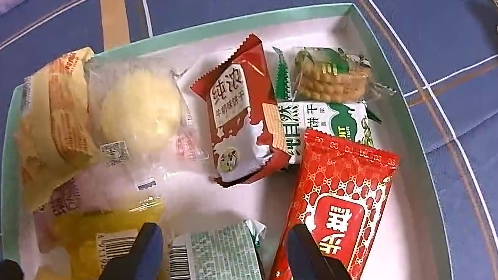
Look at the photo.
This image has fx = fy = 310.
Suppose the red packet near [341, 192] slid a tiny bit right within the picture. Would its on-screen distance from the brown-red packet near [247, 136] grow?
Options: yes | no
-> yes
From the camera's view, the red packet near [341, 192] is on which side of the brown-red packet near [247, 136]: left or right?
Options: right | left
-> right
